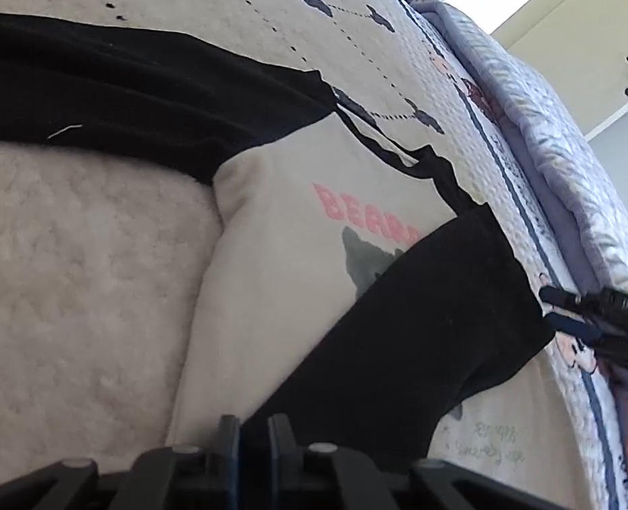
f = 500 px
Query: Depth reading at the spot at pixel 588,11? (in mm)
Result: 2014 millimeters
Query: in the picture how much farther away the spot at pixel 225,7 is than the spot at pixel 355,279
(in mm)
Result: 132 millimeters
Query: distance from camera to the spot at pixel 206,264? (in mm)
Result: 211 millimeters
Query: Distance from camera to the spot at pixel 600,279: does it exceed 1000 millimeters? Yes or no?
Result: No
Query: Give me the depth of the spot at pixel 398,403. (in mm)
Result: 229 millimeters
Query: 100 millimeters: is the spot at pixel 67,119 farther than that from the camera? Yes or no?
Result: Yes
